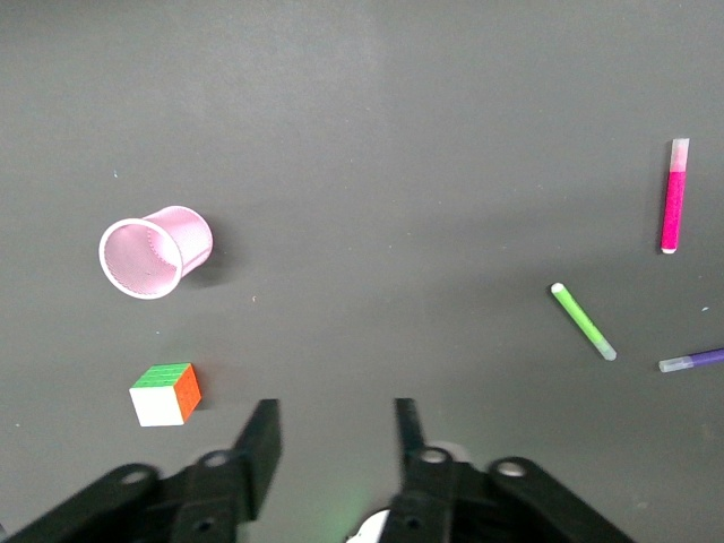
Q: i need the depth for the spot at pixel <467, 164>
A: 506 millimeters
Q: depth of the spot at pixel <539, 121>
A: 486 millimeters
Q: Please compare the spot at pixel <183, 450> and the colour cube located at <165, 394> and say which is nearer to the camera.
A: The colour cube located at <165, 394>
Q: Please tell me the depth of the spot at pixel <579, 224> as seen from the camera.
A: 522 millimeters
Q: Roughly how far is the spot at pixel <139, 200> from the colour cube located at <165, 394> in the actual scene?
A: 250 millimeters
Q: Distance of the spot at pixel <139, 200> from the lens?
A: 542 millimeters
